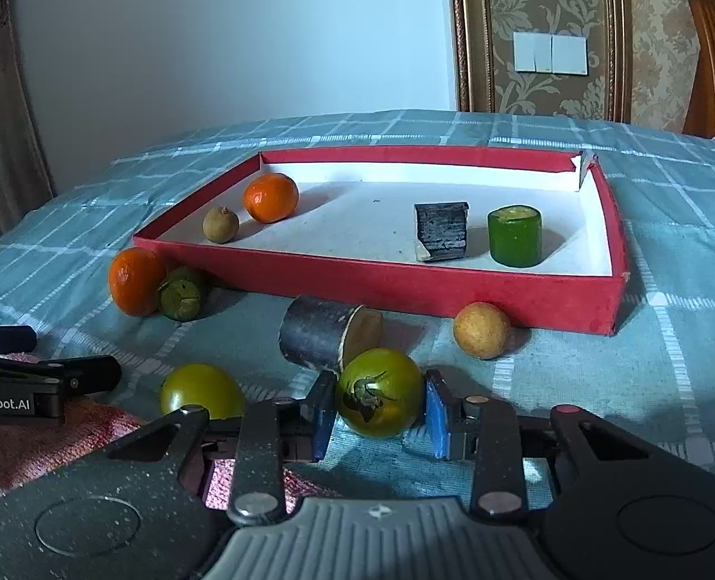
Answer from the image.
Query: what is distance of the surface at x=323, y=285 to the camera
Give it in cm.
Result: 22.2
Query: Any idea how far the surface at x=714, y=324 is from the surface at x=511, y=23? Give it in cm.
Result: 78.1
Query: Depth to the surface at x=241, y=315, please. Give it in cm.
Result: 23.6
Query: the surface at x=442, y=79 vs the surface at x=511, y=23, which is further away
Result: surface at x=442, y=79
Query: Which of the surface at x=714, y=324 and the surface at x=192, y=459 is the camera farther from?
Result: surface at x=714, y=324
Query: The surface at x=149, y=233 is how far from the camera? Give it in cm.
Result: 28.4
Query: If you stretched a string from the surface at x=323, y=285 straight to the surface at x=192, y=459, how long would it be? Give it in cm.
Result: 15.6
